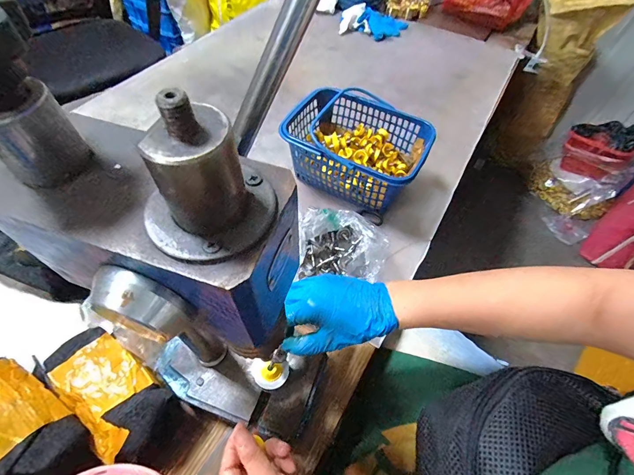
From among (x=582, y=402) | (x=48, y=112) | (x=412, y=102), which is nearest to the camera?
(x=48, y=112)

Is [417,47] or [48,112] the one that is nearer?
[48,112]

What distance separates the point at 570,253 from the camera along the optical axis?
1.28 metres

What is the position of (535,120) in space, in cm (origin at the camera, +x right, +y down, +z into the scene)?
(90.6, -48.5, 139.2)

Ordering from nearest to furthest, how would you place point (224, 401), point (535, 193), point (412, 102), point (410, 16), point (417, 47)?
point (224, 401)
point (412, 102)
point (417, 47)
point (410, 16)
point (535, 193)

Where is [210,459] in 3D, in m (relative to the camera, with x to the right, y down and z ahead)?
(-0.127, 0.264, 0.399)

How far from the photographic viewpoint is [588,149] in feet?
4.32

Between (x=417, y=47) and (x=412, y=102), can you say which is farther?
(x=417, y=47)

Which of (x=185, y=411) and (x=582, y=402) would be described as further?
(x=185, y=411)

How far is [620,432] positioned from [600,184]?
145.3 cm

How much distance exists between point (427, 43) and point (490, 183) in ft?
2.70

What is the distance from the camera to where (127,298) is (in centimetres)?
14.2

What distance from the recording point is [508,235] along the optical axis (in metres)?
1.40

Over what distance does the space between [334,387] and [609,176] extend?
1444 millimetres

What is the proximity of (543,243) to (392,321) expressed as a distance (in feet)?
4.32

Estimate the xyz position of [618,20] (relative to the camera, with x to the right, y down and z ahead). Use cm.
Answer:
(95.9, -69.1, 106.5)

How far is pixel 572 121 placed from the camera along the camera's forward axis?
1416mm

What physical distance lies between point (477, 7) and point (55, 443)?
4.597ft

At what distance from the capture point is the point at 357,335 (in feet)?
1.09

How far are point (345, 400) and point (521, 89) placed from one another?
135.7 cm

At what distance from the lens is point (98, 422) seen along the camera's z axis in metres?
0.35

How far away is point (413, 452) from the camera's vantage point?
14.77 inches

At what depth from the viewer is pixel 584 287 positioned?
0.977ft
